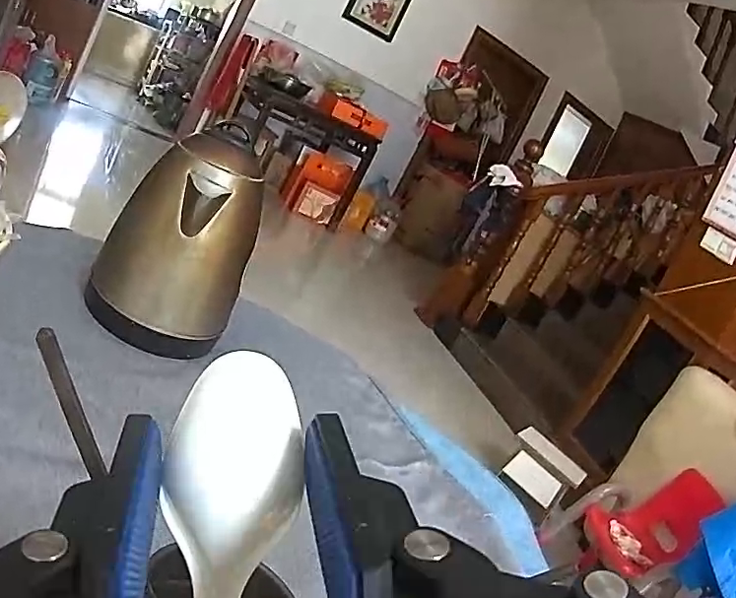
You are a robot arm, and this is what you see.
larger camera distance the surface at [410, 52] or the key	key not found
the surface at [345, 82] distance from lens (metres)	4.65
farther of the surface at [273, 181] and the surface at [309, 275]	surface at [273, 181]
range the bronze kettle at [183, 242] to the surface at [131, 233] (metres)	0.06
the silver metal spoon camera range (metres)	0.12
